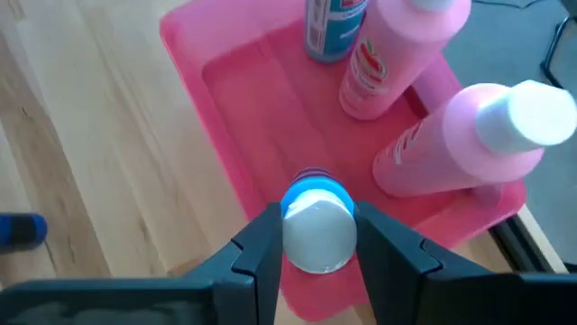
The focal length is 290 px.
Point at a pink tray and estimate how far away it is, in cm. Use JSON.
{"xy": [236, 99], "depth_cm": 28.4}
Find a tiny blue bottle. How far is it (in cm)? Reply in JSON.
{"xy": [316, 217], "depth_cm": 9.9}
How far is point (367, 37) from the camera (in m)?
0.176
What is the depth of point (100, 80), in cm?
28.7
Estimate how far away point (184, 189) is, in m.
0.268
